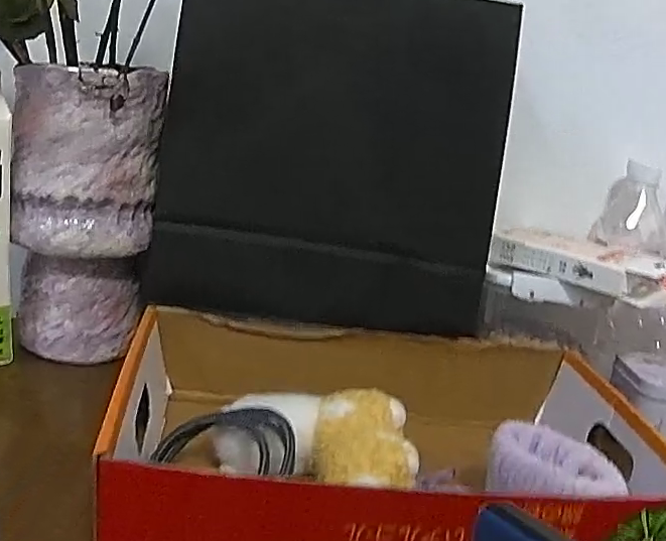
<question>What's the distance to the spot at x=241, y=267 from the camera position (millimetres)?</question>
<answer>Roughly 570 millimetres</answer>
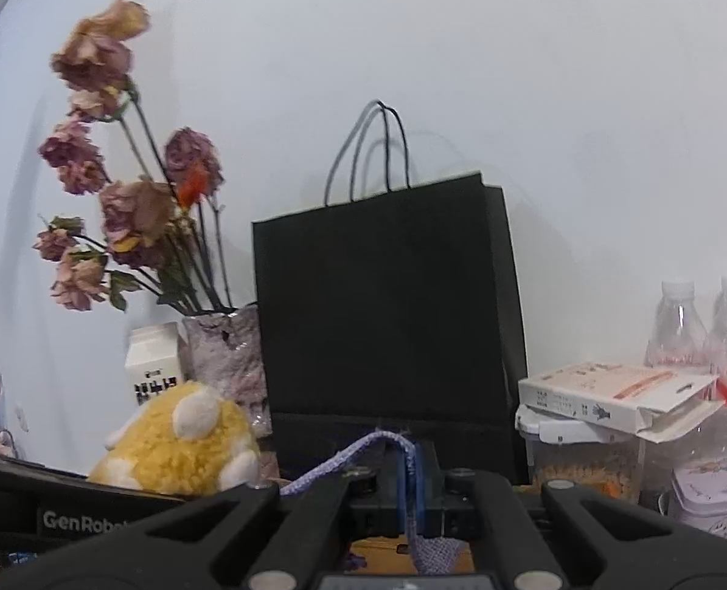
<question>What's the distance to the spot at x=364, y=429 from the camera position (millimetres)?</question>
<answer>Roughly 410 millimetres</answer>
